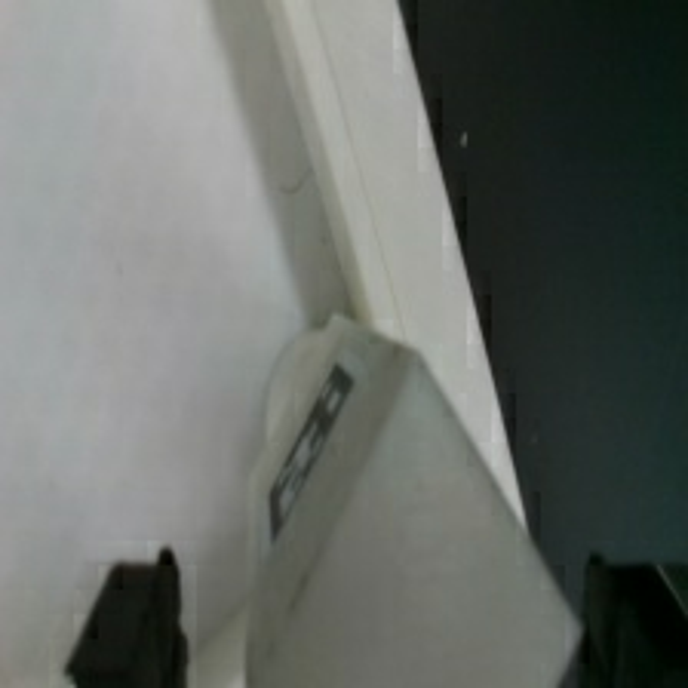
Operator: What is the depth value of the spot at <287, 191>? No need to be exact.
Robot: The picture puts the spot at <287, 191> at a depth of 15cm.
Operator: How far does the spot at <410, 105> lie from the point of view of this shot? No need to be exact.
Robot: The spot at <410, 105> lies at roughly 13cm from the camera.
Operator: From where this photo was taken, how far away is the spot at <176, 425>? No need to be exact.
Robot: The distance from the camera to the spot at <176, 425> comes out to 15cm.
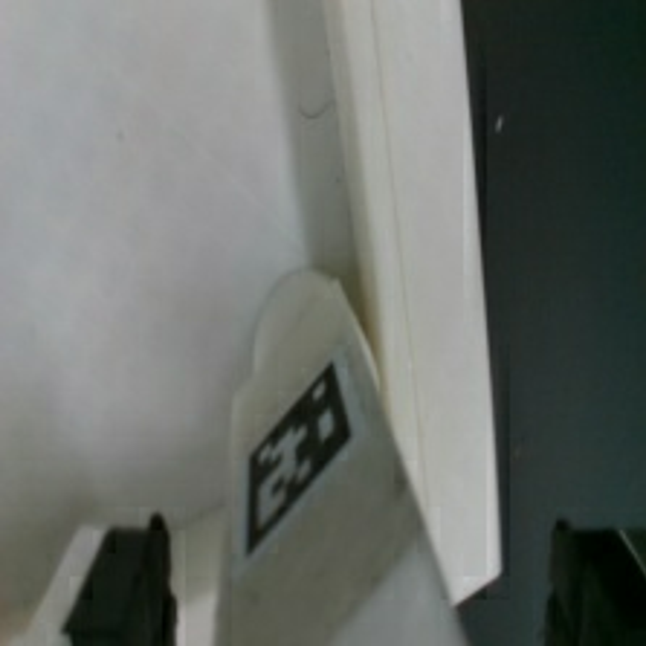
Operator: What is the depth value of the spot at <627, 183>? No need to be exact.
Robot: The picture puts the spot at <627, 183> at a depth of 15cm.
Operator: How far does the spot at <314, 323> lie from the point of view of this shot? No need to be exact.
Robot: The spot at <314, 323> lies at roughly 12cm from the camera.
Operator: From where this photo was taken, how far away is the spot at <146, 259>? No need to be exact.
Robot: The distance from the camera to the spot at <146, 259> comes out to 13cm.
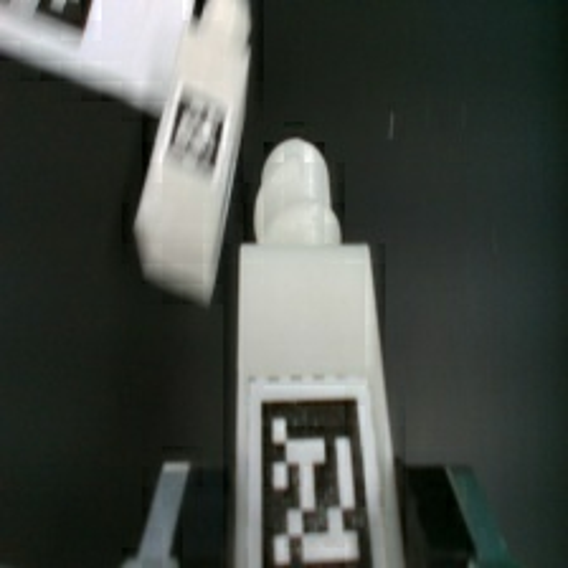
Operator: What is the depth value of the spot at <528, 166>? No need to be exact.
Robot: The picture puts the spot at <528, 166> at a depth of 24cm.
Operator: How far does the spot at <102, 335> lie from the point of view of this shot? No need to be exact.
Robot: The spot at <102, 335> lies at roughly 17cm from the camera.
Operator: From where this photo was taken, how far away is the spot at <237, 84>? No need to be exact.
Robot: The distance from the camera to the spot at <237, 84> comes out to 18cm.
